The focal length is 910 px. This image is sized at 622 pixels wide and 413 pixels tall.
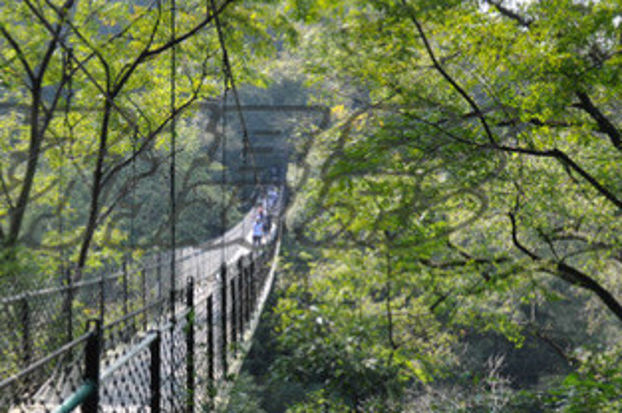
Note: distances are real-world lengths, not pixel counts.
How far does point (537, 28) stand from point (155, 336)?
394 centimetres

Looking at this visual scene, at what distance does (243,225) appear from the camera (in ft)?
63.7

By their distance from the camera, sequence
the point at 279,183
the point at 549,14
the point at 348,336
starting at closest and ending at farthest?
the point at 549,14 < the point at 348,336 < the point at 279,183

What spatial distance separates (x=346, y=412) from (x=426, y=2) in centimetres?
403

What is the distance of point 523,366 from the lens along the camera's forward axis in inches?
869

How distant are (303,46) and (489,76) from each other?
3.19 meters

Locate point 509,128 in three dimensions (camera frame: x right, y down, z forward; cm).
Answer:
(139, -55, 677)

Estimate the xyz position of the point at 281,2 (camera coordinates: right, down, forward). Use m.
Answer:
(-0.27, -1.75, 7.92)

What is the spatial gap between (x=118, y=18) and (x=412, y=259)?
3.93m

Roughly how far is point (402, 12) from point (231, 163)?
2469 cm

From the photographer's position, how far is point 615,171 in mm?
6954

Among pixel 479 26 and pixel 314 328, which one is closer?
pixel 479 26

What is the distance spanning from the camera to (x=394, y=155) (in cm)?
655

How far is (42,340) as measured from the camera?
209 inches

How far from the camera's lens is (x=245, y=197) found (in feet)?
88.5

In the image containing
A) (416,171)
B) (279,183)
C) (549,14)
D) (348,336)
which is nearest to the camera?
(549,14)

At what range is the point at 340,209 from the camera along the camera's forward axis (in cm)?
847

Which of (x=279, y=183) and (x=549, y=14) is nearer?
(x=549, y=14)

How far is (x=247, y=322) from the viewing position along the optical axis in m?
7.65

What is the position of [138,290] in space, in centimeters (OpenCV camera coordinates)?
(-164, 80, 849)

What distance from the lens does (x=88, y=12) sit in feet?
28.2

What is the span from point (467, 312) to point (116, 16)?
433cm

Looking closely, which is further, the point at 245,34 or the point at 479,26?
the point at 245,34
